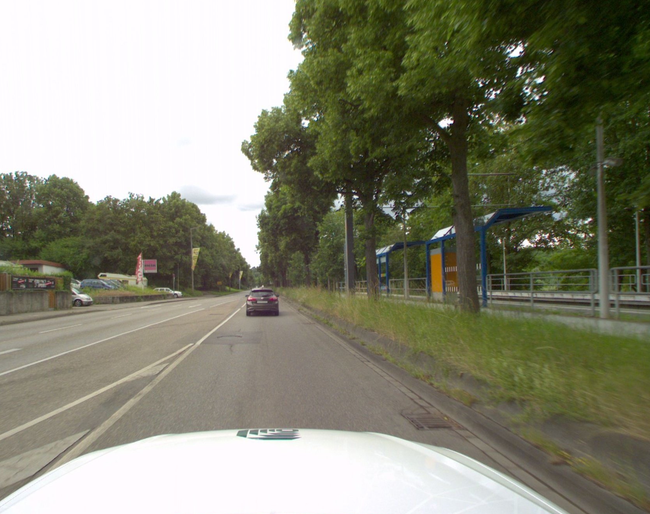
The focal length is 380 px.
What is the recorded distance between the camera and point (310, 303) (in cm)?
2263

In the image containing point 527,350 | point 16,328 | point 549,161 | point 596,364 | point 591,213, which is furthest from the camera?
point 591,213

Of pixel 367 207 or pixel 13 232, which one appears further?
pixel 13 232

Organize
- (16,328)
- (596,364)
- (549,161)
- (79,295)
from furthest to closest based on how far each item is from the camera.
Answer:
(79,295) > (16,328) > (549,161) > (596,364)

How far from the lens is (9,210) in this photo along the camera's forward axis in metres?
54.0

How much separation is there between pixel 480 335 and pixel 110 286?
117 feet

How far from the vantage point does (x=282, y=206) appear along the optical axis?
30.9 meters

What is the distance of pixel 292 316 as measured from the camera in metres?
19.3

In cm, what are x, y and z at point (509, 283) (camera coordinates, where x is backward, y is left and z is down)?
(-3217, -1383, 214)

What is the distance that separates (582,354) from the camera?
4.11 metres

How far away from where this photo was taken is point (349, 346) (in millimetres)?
9749

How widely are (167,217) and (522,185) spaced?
50.3 m

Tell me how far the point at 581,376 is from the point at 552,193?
33.2 metres

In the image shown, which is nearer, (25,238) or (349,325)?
(349,325)

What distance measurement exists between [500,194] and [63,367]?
3201 centimetres

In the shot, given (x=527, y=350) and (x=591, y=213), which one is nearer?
(x=527, y=350)

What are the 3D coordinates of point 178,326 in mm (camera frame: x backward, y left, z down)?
(-14037, 5829, 2689)

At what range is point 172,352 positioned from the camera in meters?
8.34

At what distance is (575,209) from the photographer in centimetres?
2396

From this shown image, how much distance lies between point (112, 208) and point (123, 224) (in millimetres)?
3962

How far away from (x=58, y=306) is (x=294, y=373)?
2344 centimetres

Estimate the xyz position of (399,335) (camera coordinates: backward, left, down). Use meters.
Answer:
(-7.78, -1.41, 1.54)

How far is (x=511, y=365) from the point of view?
14.9ft
